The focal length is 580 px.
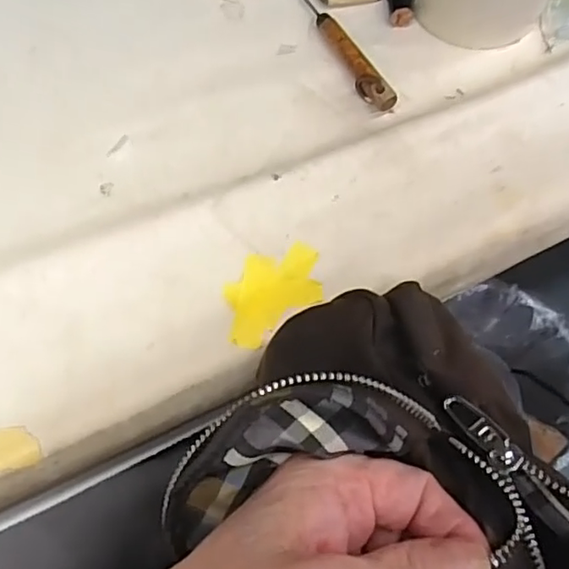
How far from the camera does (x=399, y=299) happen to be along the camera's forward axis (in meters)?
0.24

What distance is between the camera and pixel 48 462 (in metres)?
0.26

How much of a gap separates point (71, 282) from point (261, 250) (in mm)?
93

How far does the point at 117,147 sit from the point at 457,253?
0.605 ft

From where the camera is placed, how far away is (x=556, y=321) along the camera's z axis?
2.341 feet

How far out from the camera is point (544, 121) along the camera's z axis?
31.6 cm

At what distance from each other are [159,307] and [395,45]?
198mm

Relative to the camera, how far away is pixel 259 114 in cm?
31.5

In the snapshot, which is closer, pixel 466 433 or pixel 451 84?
pixel 466 433

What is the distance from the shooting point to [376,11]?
334mm

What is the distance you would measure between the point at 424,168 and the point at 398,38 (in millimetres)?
84

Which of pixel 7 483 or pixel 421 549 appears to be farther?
pixel 7 483

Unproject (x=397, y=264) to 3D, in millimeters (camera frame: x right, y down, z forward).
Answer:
(56, -10, 287)

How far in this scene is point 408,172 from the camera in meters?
0.30

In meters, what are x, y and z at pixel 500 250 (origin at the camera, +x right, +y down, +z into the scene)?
(0.112, -0.018, 0.302)

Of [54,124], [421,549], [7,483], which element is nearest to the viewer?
[421,549]

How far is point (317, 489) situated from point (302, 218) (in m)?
0.15

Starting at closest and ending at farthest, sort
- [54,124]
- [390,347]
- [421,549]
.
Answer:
[421,549]
[390,347]
[54,124]

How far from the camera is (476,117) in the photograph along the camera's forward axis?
0.32 metres

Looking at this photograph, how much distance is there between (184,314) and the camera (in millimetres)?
277

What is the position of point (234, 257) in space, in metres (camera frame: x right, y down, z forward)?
(-0.025, -0.013, 0.286)

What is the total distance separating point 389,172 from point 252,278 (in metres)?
0.09

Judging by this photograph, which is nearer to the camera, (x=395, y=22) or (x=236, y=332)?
(x=236, y=332)
